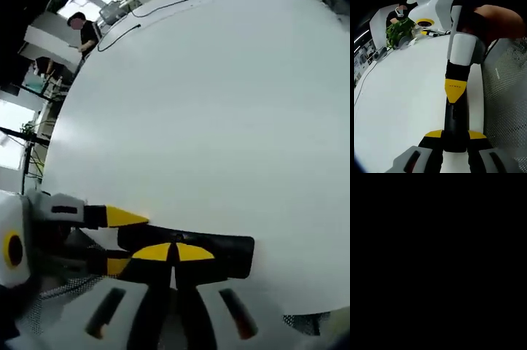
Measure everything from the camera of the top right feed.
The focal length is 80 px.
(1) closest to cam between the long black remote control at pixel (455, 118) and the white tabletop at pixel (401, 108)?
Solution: The long black remote control
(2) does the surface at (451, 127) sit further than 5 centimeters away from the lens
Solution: Yes
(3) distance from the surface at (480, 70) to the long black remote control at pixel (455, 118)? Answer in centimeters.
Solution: 15.5 centimeters
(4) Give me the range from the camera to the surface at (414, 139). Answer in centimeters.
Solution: 11.5 centimeters
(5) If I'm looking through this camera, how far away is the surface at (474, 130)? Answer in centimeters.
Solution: 10.7 centimeters
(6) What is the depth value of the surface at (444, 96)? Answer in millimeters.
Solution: 162 millimeters
